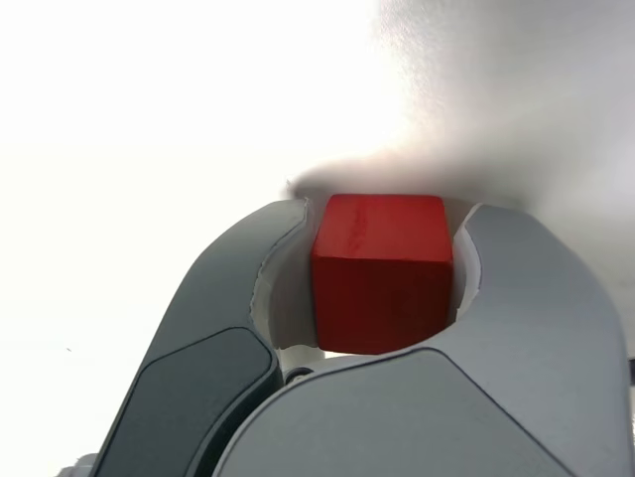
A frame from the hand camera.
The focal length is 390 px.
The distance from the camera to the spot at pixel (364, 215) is 12.3 centimeters.
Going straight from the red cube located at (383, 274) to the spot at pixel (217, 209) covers 7.7 centimeters.
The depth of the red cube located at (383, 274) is 10.6 centimeters.
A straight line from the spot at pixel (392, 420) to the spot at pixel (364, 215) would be 7.7 centimeters long.
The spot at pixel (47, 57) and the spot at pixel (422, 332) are 15.4 centimeters apart.
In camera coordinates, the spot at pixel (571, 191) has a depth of 12.3 centimeters.
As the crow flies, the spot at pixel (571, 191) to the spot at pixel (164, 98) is 13.9 centimeters.
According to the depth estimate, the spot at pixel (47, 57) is 13.2 centimeters from the camera.
